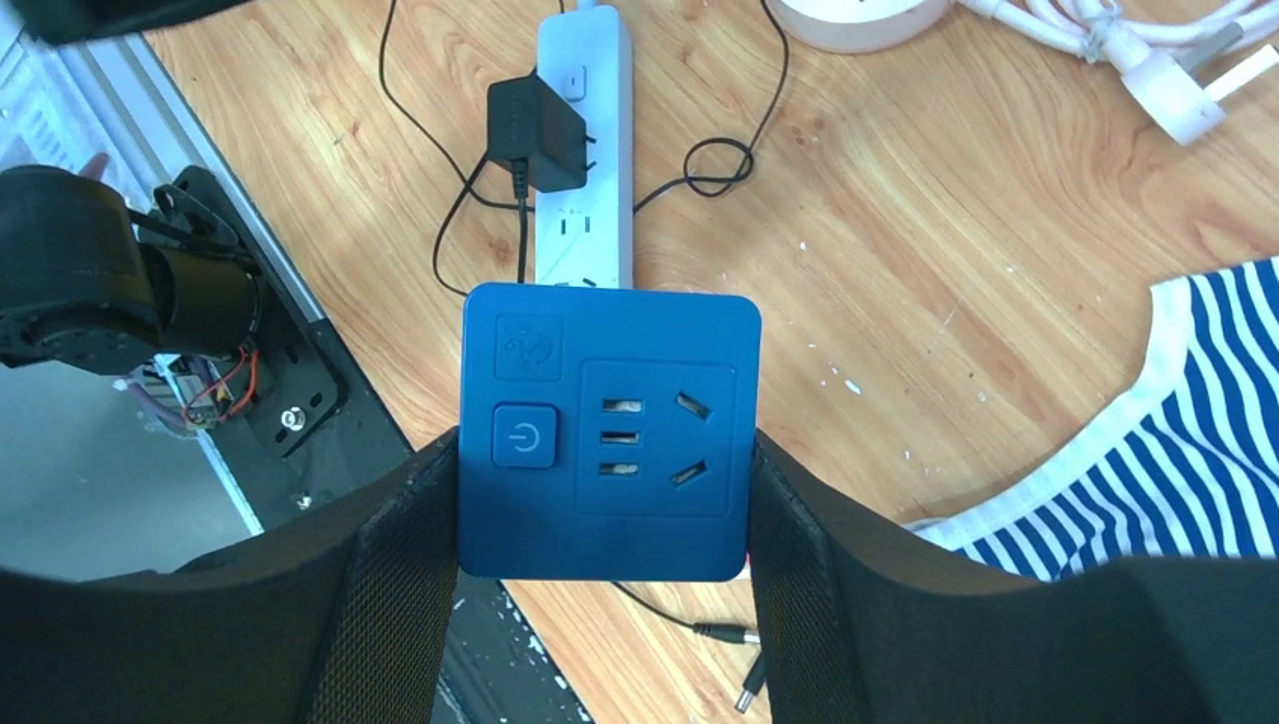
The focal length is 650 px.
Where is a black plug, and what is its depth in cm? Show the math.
Location: (534, 121)
Edges: (536, 76), (536, 187)
Span in pixels = 187 - 76 = 111 px
True span: about 4.9 cm
Depth = focal length * true span / span in pixels = 650 * 4.9 / 111 = 28.7 cm
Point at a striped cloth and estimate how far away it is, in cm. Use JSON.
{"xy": [1157, 486], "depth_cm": 25.7}
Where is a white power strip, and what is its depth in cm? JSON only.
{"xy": [584, 227], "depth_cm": 31.3}
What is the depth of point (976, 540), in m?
0.265
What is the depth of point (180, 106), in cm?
44.5
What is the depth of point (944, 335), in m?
0.289
